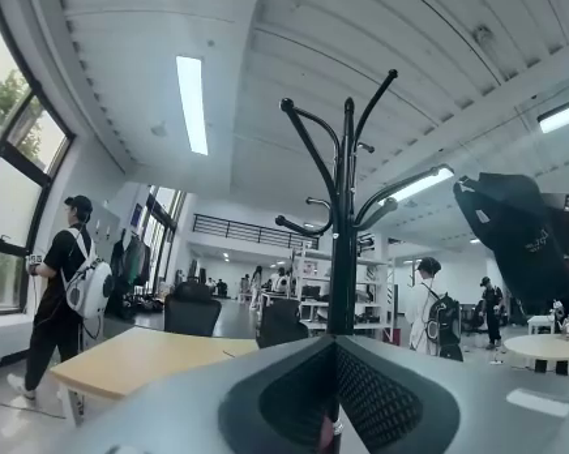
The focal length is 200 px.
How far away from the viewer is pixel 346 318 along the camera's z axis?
302 millimetres

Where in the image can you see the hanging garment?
[518, 226]

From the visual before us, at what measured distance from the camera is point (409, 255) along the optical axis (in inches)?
158.05

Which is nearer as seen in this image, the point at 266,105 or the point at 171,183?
the point at 266,105

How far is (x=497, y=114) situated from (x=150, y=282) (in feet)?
23.949

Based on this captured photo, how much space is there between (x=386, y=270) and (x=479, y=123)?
3.153m

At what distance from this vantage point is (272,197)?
12.171 ft

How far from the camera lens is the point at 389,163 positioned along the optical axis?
2162mm

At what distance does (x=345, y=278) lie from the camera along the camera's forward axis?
322mm

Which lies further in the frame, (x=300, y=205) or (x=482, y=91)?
(x=300, y=205)

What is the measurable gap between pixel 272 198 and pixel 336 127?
2023 millimetres

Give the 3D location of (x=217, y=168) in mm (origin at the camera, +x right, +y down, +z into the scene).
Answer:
(-981, -834, 2844)

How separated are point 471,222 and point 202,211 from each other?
6.057m

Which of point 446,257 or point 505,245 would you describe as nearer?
point 505,245

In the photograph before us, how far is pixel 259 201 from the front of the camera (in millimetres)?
3660

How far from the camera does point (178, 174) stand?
321.1cm

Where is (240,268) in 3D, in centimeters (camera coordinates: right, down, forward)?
(-128.3, 116.8, 568.6)

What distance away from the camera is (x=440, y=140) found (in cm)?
148.1
